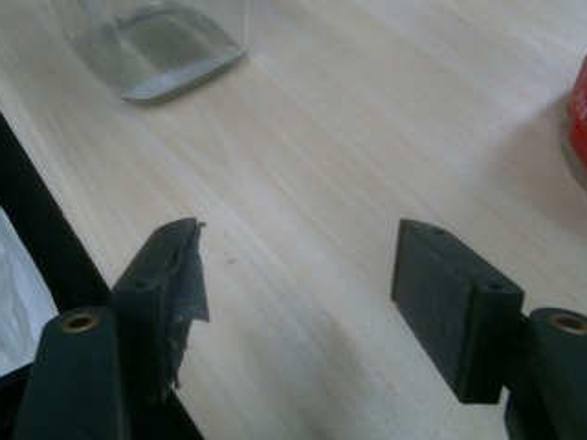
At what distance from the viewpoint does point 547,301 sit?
0.151m

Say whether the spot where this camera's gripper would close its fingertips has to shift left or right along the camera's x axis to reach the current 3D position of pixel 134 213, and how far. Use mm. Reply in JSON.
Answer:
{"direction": "left", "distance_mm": 60}

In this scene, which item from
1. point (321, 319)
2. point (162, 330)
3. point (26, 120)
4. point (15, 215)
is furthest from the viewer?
point (15, 215)

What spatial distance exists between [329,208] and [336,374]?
0.063 m

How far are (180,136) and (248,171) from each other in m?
0.034

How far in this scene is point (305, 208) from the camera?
158 millimetres

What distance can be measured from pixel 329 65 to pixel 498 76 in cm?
8.8

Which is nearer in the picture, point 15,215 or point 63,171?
point 63,171

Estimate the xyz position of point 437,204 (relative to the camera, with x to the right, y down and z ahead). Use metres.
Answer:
(0.058, -0.006, 0.167)

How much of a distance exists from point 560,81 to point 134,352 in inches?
9.54

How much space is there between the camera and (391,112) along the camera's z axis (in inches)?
7.51

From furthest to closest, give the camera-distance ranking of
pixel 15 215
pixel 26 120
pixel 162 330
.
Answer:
pixel 15 215 > pixel 26 120 > pixel 162 330

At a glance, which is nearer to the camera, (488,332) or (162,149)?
(488,332)

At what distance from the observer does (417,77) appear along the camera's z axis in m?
0.206

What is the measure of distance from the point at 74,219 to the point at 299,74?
124 millimetres

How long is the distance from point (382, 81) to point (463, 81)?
42 millimetres

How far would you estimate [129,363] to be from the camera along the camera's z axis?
65mm

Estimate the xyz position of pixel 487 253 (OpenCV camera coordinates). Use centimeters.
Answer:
(7.3, 1.3, 15.8)

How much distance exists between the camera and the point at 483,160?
182 millimetres

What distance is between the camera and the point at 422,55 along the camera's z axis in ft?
0.709

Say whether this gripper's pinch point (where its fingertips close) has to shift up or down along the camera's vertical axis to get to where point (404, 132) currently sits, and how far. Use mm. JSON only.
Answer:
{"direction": "up", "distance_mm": 46}

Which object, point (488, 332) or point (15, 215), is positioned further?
point (15, 215)

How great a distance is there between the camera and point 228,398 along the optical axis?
12.0 cm

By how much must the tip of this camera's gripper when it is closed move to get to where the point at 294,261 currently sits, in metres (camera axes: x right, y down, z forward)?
(0.001, 0.009, 0.034)

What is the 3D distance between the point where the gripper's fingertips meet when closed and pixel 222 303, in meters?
0.039

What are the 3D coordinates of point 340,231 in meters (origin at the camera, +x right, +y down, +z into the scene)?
(0.018, 0.005, 0.155)

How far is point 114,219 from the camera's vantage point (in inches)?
5.73
